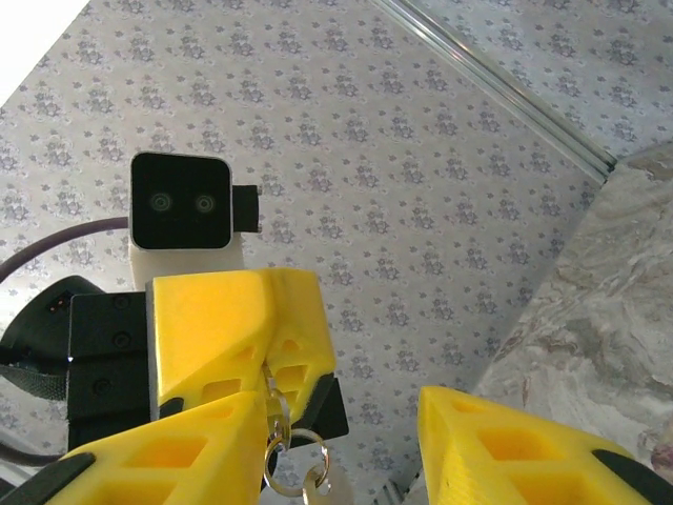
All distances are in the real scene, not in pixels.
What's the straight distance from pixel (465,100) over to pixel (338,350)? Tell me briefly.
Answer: I get 21.0 in.
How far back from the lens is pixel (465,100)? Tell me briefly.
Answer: That's 31.0 in.
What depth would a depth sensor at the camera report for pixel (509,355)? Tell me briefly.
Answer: Close to 26.2 in.
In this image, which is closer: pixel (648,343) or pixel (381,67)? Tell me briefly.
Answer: It's pixel (648,343).
